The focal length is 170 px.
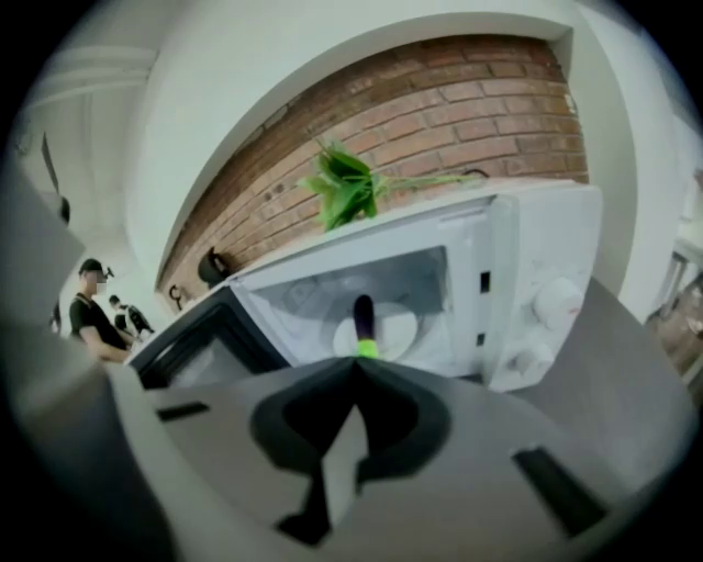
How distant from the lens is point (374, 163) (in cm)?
41.3

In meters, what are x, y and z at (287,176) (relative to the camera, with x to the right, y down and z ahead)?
(-0.233, -0.353, 0.499)

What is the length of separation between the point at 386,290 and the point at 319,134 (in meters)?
0.51

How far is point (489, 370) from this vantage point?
0.15 meters

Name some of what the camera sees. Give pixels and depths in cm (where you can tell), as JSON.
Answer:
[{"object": "pale turntable plate", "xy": [397, 325], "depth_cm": 29.5}, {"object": "brick wall", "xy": [460, 109]}, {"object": "green plant", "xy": [345, 181], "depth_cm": 18.2}, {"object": "white microwave", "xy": [526, 273]}, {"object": "eggplant", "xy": [361, 316]}]

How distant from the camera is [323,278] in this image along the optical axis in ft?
1.50

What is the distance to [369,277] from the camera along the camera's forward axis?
466 mm

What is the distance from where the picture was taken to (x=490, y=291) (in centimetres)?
12.5

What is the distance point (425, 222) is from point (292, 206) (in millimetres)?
559

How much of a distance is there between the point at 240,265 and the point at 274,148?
2.046ft

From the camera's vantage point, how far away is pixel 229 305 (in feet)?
0.72

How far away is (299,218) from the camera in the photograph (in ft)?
1.86

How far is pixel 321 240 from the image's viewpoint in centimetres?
14.7

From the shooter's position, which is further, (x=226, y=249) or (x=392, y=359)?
(x=226, y=249)

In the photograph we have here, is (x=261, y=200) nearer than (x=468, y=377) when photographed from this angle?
No

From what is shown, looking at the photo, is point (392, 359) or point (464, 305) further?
point (392, 359)

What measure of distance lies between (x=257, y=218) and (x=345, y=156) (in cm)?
61.9

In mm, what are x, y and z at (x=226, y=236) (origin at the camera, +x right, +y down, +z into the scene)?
(-674, -218, 736)
